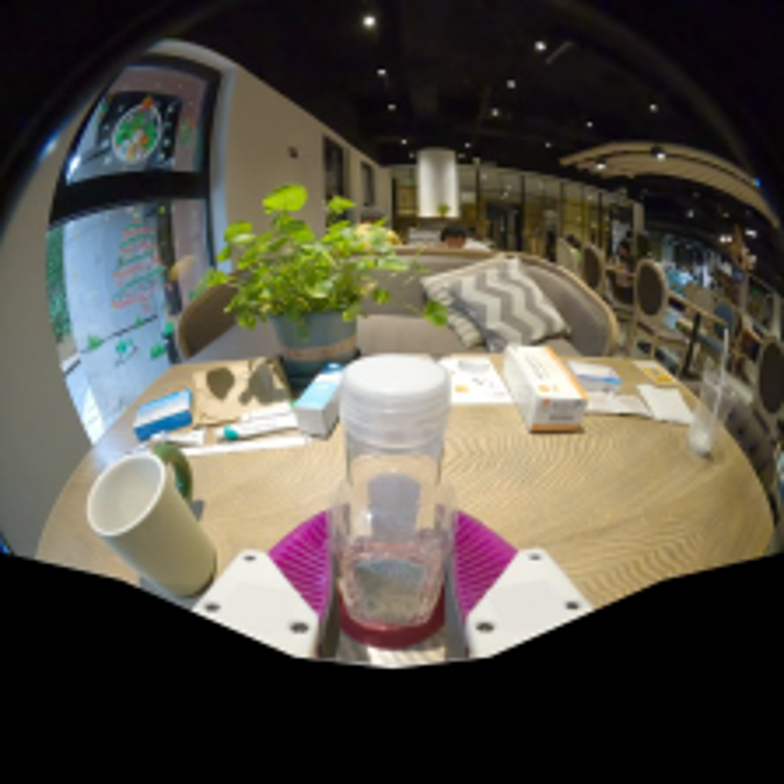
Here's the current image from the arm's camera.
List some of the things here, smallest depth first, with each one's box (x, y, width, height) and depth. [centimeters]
- green round object: [150, 444, 42, 56]; 21.4 cm
- white orange box: [504, 343, 84, 87]; 33.3 cm
- blue box: [133, 388, 59, 53]; 35.3 cm
- potted green plant: [206, 186, 218, 199]; 35.9 cm
- white paper: [588, 392, 63, 24]; 39.6 cm
- brown paper bag: [192, 357, 98, 70]; 39.6 cm
- white paper: [441, 357, 70, 49]; 46.3 cm
- gray chevron pillow: [448, 266, 122, 84]; 110.6 cm
- wooden chair: [175, 287, 59, 73]; 112.3 cm
- wooden chair: [581, 245, 53, 77]; 218.4 cm

